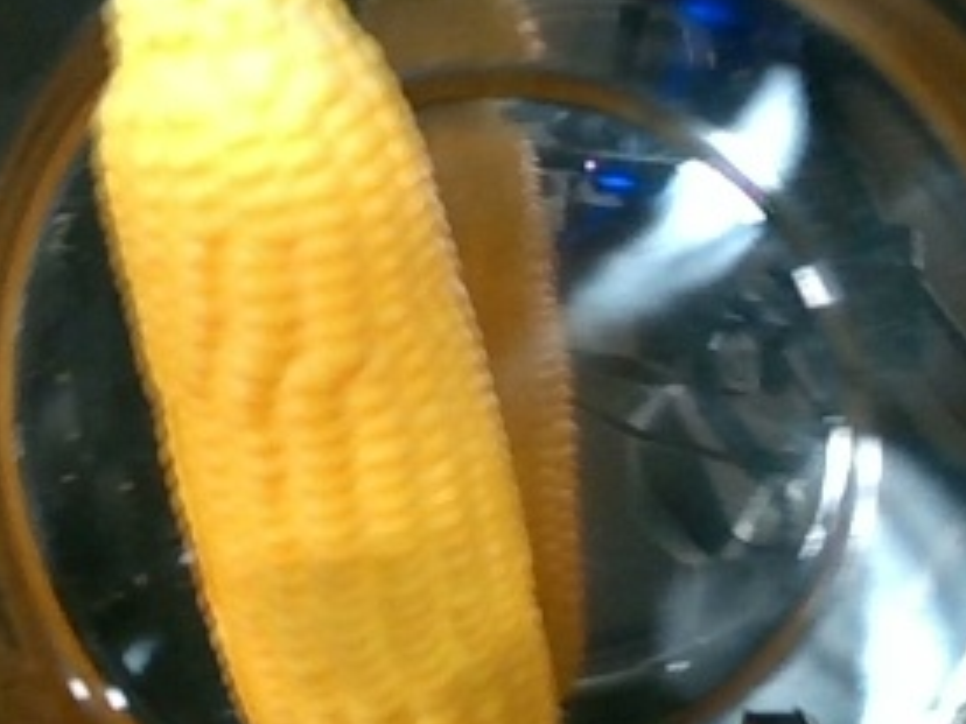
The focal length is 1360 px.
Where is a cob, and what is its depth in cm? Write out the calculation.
Position in the image: (309, 358)
Opposite edges: (160, 420), (479, 339)
Span in the image = √((479 - 160)² + (420 - 339)²) = 329 px
Actual span ≈ 4.1 cm
Distance = focal length × actual span / span in the image = 1360 × 4.1 / 329 = 16.9 cm
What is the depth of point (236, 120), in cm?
15.3
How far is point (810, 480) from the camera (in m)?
0.245
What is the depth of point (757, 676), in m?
0.249
